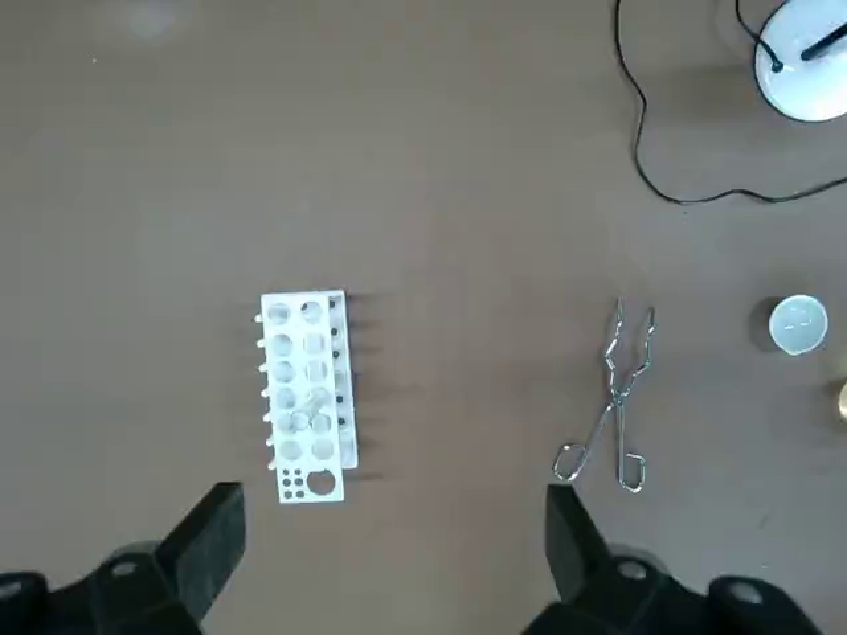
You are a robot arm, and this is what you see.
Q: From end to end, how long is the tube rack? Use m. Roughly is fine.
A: about 0.22 m
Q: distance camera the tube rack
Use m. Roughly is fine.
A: about 0.53 m
